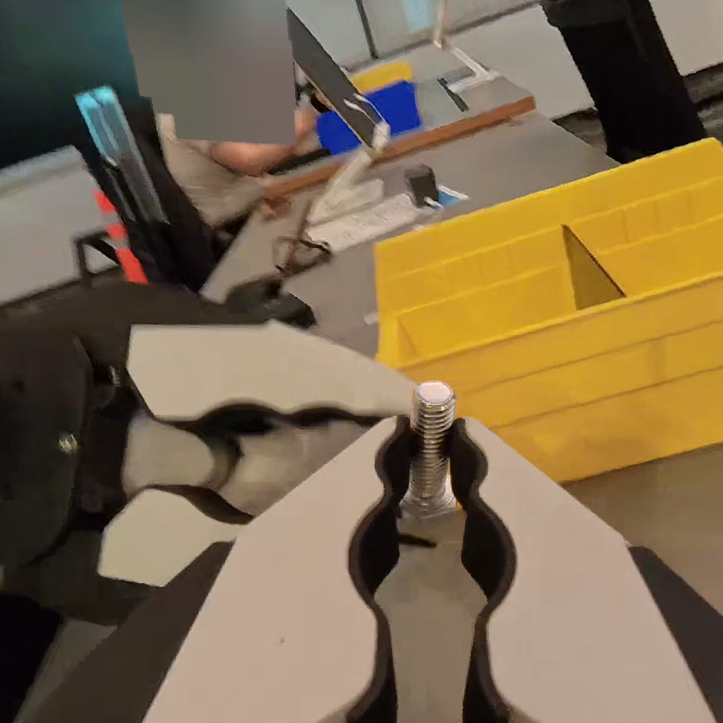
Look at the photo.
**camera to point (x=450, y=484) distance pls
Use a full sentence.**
The photo places point (x=450, y=484) at a depth of 13.4 cm.

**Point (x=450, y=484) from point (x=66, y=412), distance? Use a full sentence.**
Between point (x=450, y=484) and point (x=66, y=412), the distance is 11.5 cm.

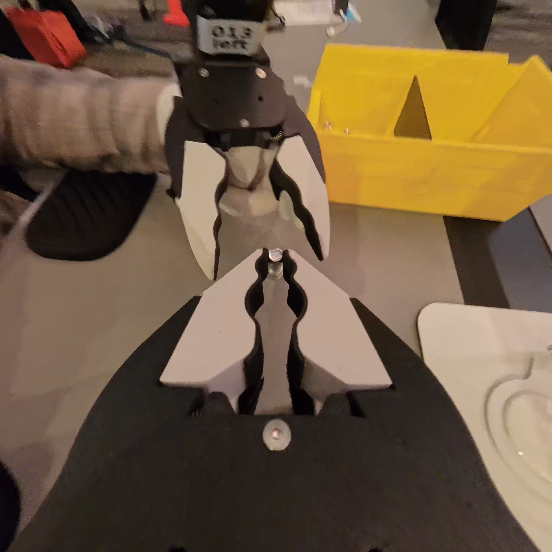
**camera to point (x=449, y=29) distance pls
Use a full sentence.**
The photo places point (x=449, y=29) at a depth of 89.1 cm.

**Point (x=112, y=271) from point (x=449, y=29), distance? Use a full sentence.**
Between point (x=112, y=271) and point (x=449, y=29), the distance is 142.0 cm.

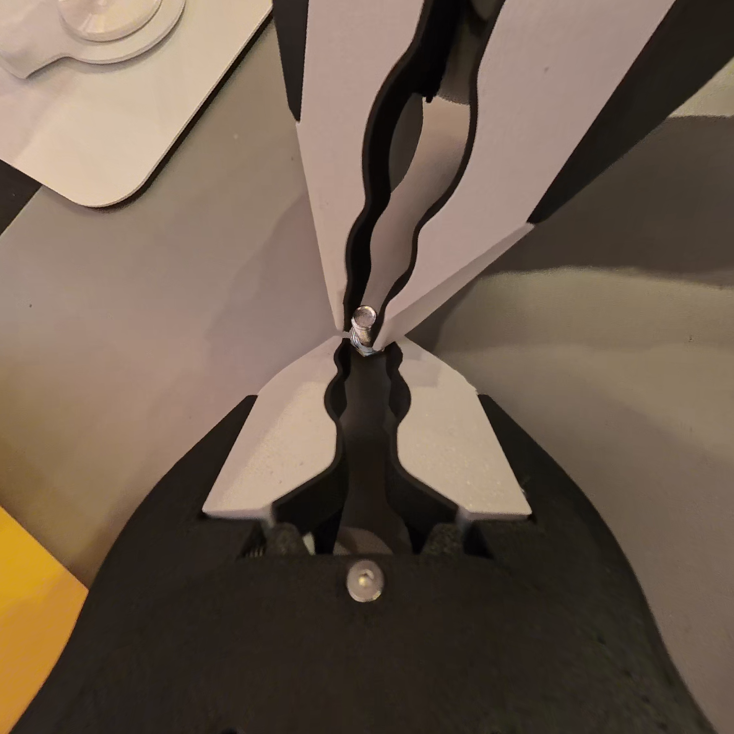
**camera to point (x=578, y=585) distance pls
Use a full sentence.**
The photo places point (x=578, y=585) at a depth of 5.2 cm.

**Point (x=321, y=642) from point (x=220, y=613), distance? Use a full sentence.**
Between point (x=321, y=642) and point (x=220, y=613), the distance is 1.6 cm.

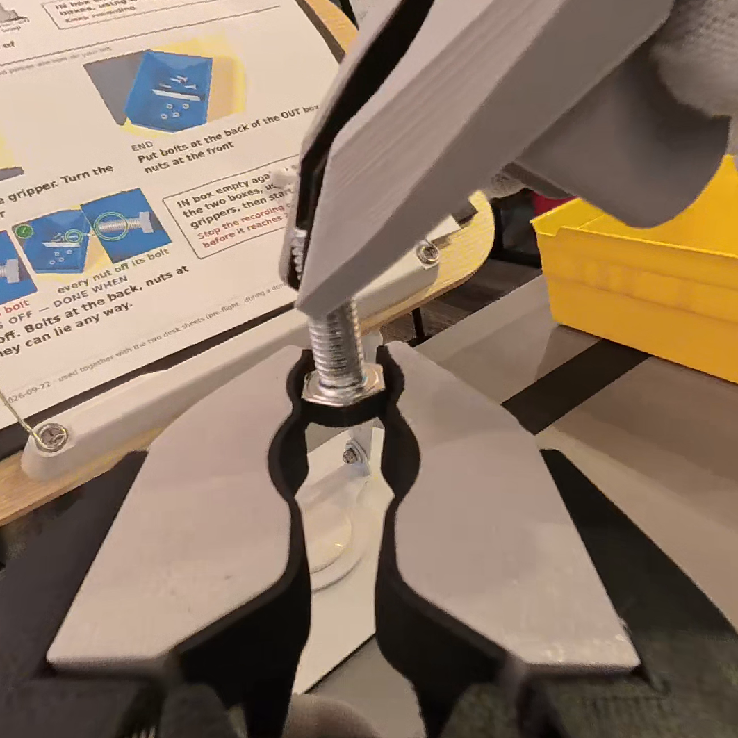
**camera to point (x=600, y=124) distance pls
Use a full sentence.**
The photo places point (x=600, y=124) at a depth of 8.8 cm.

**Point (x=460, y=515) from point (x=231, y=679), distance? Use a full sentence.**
Between point (x=460, y=515) and point (x=231, y=679), the distance is 3.8 cm.

